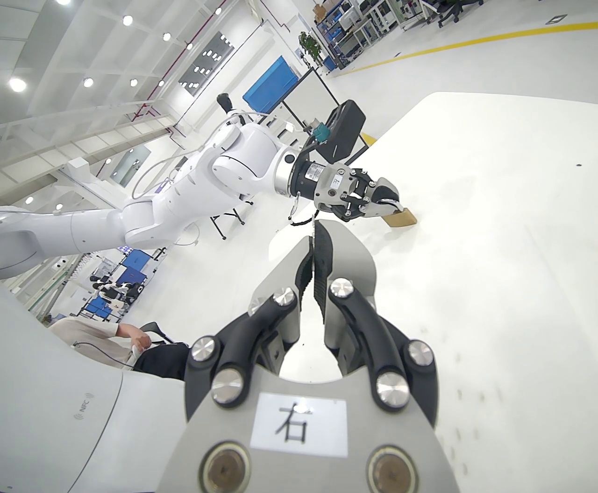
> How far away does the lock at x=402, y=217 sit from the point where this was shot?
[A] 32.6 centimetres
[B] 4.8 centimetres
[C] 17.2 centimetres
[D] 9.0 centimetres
A
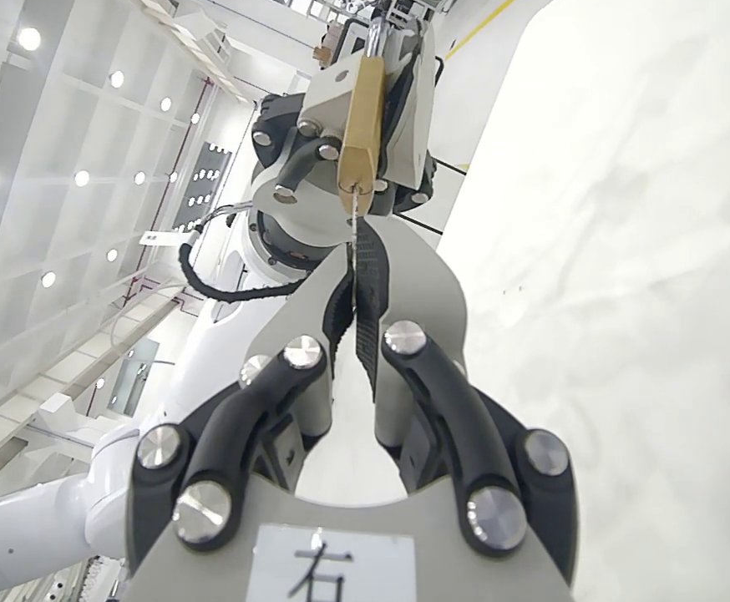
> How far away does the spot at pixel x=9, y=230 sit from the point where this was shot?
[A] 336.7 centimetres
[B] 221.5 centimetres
A
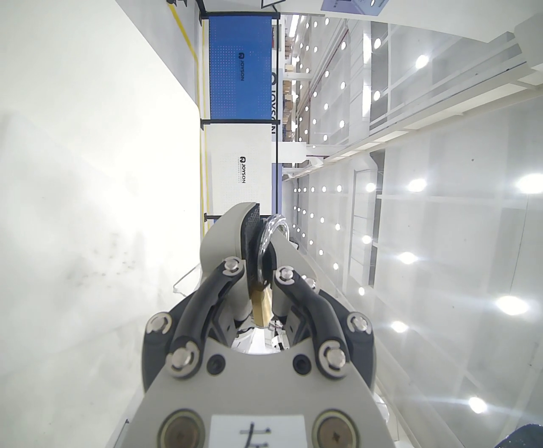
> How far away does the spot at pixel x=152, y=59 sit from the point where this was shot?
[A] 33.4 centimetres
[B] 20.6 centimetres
A
